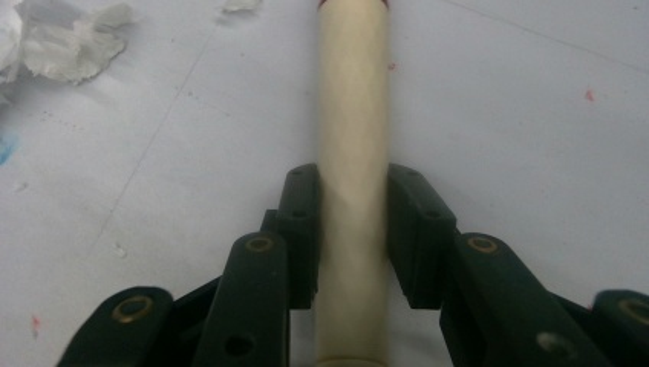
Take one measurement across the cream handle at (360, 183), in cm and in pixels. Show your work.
Real size ≈ 1.7 cm
Edge pixels: (321, 183), (384, 183)
Size in the image = 384 - 321 = 63 px
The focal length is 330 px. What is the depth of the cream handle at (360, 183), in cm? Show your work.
Depth = focal length × real size / size in the image = 330 × 1.7 / 63 = 8.9 cm
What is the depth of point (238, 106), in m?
0.119
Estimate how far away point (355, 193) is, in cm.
8.5
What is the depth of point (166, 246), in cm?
10.9
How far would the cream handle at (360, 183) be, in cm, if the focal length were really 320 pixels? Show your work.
Depth = focal length × real size / size in the image = 320 × 1.7 / 63 = 8.6 cm
